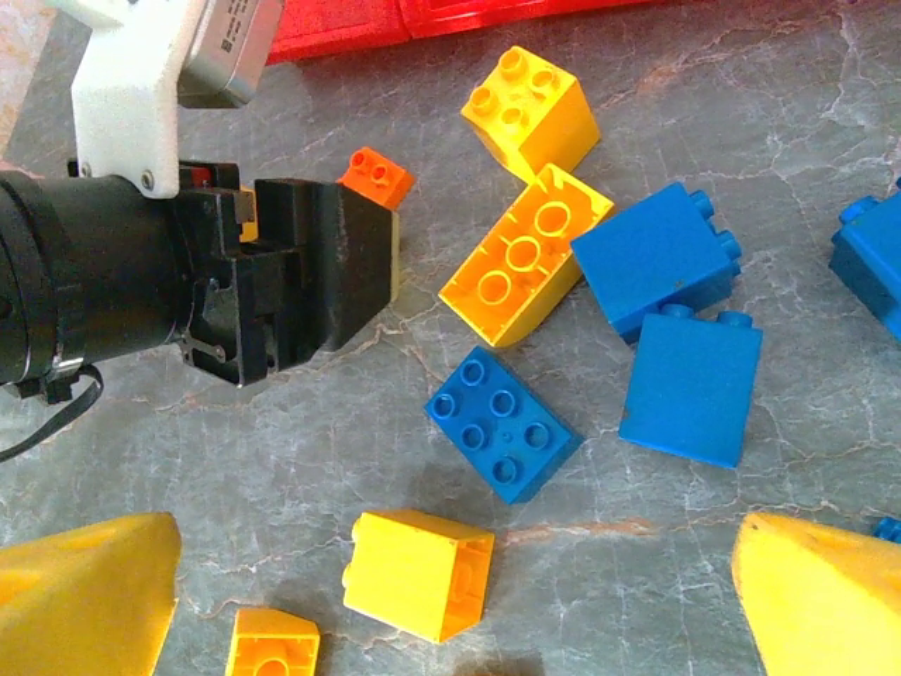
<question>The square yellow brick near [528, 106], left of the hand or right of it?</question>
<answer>right</answer>
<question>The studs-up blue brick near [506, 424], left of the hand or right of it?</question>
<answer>right</answer>
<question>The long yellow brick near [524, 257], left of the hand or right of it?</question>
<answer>right</answer>
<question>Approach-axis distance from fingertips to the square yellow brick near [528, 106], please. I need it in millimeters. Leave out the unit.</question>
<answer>139</answer>
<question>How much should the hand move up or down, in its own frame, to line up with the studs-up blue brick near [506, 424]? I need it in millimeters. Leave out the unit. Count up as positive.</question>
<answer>-38</answer>
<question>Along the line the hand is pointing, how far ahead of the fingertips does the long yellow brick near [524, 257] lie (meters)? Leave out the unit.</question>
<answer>0.127</answer>
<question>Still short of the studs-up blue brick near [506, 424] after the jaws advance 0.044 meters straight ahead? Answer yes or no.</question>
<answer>yes</answer>
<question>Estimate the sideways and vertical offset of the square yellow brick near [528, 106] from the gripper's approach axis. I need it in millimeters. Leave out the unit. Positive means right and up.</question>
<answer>[25, 60]</answer>
